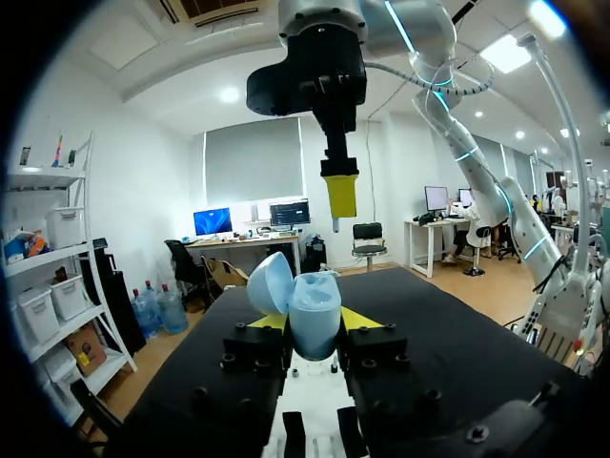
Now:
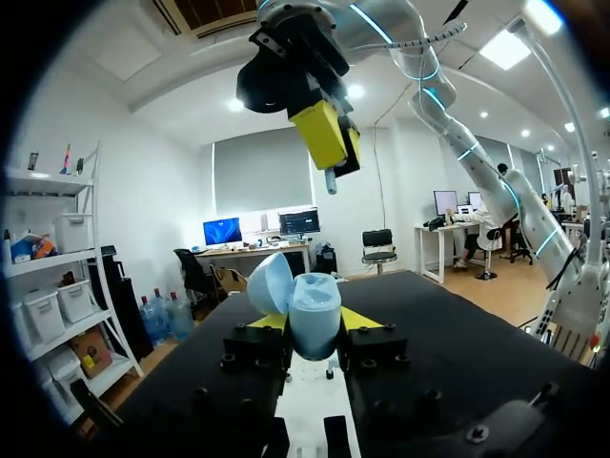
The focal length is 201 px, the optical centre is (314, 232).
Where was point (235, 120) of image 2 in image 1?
[229, 110]
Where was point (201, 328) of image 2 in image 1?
[199, 327]
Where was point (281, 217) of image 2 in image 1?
[272, 207]
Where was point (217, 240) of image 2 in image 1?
[208, 231]
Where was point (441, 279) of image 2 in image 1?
[430, 273]
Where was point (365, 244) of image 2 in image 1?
[355, 237]
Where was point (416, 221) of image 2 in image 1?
[406, 216]
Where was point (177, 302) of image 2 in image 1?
[169, 294]
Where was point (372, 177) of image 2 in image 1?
[363, 170]
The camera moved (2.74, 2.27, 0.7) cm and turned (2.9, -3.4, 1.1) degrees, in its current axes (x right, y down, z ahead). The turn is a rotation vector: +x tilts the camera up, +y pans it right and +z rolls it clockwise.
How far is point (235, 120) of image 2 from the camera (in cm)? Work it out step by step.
Match in image 1: (229, 110)
Lens distortion: too large to triangulate
Depth: about 228.0 cm
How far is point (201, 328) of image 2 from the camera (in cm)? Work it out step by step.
Match in image 1: (199, 327)
Lens distortion: too large to triangulate
Depth: about 40.4 cm
